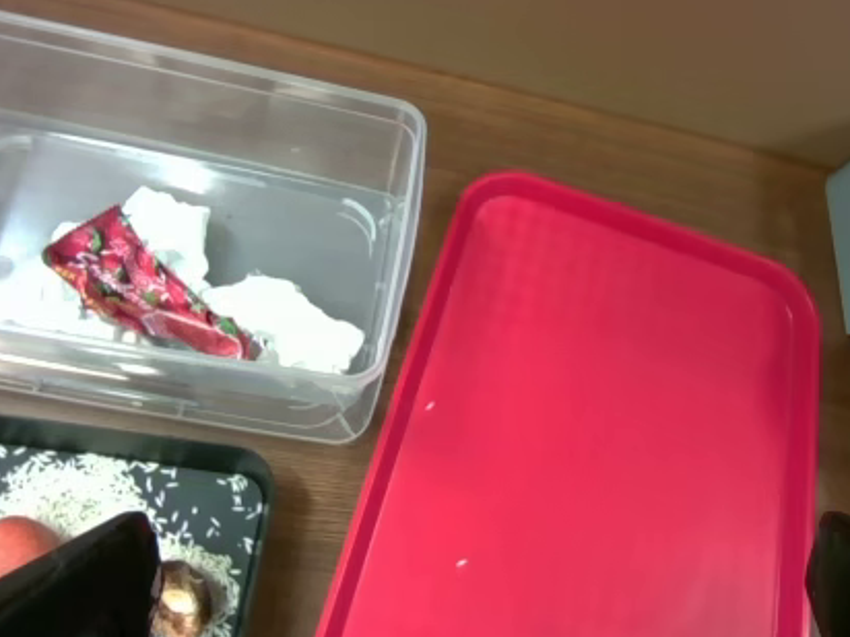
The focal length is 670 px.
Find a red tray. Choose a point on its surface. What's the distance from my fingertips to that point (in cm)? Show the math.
Where the fingertips would meet: pixel (483, 547), depth ≈ 9.5 cm
Red tray: pixel (578, 543), depth ≈ 43.2 cm
Ahead = object depth - fingertip depth = 43.2 - 9.5 = 33.7 cm
Right of the fingertips ≈ 5.8 cm
Down from the fingertips ≈ 11.6 cm
Straight-line distance = √(ahead² + right² + down²) = √(33.7² + 5.8² + 11.6²) = 36.1 cm
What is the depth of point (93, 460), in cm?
39.1
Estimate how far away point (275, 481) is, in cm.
40.9
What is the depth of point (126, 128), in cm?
45.9
